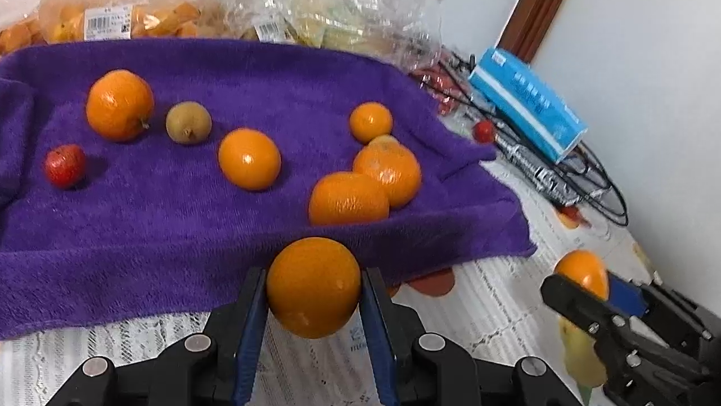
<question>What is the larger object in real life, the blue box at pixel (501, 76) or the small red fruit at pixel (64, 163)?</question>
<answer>the blue box</answer>
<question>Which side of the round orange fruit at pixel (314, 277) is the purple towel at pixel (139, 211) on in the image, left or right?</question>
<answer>left</answer>
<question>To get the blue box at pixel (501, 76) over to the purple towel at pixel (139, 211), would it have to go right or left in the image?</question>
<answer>left</answer>
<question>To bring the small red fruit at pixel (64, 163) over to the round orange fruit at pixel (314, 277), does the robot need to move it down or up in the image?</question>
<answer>down</answer>
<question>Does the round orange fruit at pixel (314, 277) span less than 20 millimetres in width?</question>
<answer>no</answer>
